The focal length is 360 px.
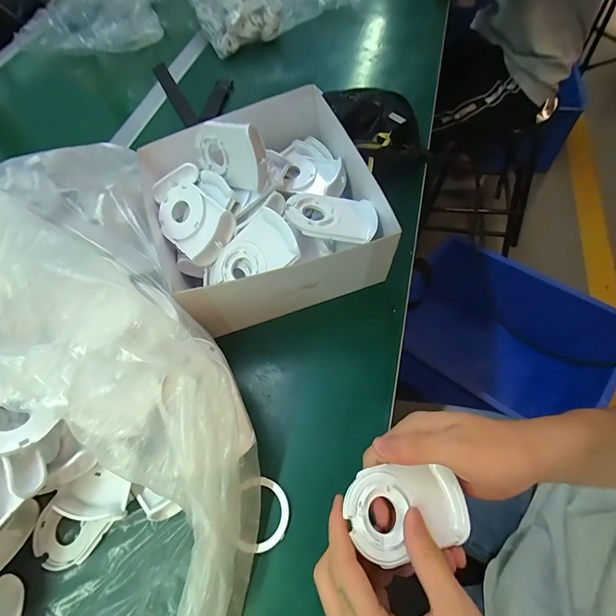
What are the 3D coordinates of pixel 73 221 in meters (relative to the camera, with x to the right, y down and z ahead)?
(-0.203, -0.075, 0.310)

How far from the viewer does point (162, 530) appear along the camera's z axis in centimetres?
28.4

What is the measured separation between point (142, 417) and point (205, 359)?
61 mm

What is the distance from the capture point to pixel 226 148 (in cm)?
33.2

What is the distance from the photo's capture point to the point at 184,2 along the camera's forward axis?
2.786ft

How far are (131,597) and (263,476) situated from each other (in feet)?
0.391

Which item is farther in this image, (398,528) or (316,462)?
(316,462)

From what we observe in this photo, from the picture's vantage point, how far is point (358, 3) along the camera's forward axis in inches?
27.02

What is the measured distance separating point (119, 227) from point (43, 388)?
17.1 centimetres

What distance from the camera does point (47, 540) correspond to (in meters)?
0.289

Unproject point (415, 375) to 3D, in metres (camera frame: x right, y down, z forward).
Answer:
(0.307, 0.192, 1.027)

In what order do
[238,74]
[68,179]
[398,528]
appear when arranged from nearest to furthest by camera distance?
[398,528] → [68,179] → [238,74]

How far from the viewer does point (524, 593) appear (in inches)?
13.61

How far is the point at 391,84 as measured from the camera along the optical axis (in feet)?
2.123

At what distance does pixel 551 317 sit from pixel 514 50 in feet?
2.315

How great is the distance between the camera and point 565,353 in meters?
1.081

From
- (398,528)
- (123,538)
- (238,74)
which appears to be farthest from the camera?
(238,74)

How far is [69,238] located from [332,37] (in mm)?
701

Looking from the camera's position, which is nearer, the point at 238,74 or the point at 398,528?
the point at 398,528

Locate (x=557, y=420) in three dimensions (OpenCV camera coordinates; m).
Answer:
(0.177, 0.080, 0.254)

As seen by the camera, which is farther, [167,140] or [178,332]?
[167,140]

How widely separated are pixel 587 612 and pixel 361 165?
0.434 meters

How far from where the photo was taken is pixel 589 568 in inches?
12.53
